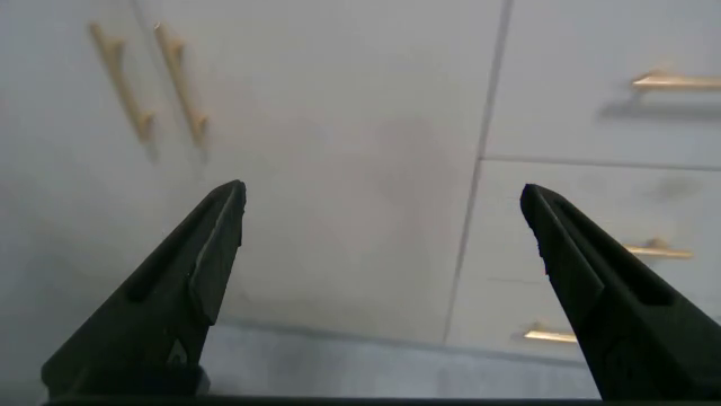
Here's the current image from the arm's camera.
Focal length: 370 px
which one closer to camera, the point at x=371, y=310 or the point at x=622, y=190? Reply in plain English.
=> The point at x=622, y=190 is in front.
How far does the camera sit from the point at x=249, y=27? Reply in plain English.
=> The depth is 376 millimeters.
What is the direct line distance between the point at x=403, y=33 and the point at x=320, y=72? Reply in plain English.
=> Somewhere around 97 millimeters.
